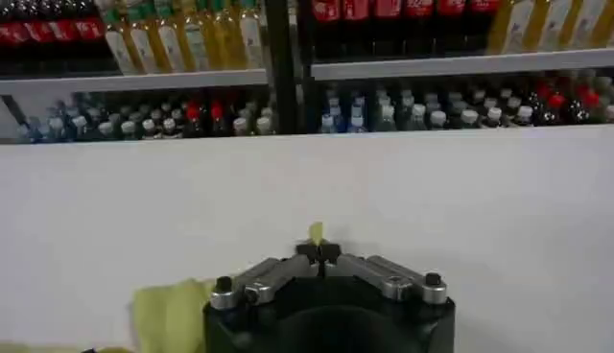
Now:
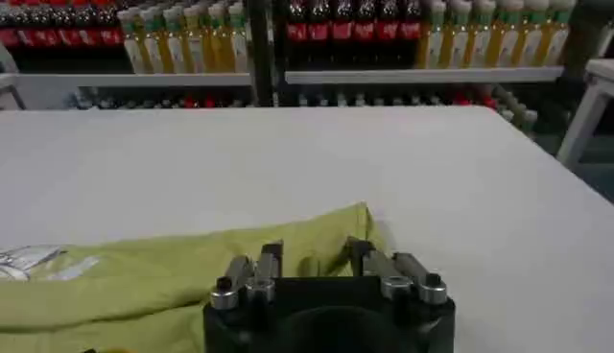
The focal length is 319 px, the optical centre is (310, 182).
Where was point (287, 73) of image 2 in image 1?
[314, 67]
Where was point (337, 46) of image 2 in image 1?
[380, 26]
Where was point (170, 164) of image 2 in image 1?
[107, 290]
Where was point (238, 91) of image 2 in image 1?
[253, 89]
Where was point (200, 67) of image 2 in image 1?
[203, 63]
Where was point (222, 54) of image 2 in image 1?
[229, 45]
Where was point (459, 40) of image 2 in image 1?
[556, 11]
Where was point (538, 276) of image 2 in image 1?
out of view
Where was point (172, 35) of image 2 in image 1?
[164, 23]
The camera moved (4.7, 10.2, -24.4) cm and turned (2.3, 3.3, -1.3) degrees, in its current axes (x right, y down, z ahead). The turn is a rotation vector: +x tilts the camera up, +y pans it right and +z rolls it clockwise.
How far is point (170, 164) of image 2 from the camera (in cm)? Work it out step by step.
Same point in image 1: (107, 290)
Lens distortion: small
Corrected for the turn = (107, 290) rotated by (-2.3, -3.3, 1.3) degrees = (74, 304)
Disparity in y = 304 - 164 = 140 px
Pixels from centre = 304 - 182 = 122 px
Depth = (focal length · move down - pixels from centre · move ahead) / disparity = (319 · 10.2 - 122 · (-24.4)) / 140 = (3253.8 - (-2976.8)) / 140 = 6230.6 / 140 = 44.5 cm
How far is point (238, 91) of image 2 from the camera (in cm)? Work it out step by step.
Same point in image 1: (253, 89)
Lens distortion: small
Corrected for the turn = (253, 89) rotated by (-2.3, -3.3, 1.3) degrees = (237, 100)
Disparity in y = 100 - 91 = 9 px, too small to triangulate
Depth ≈ 125.7 cm
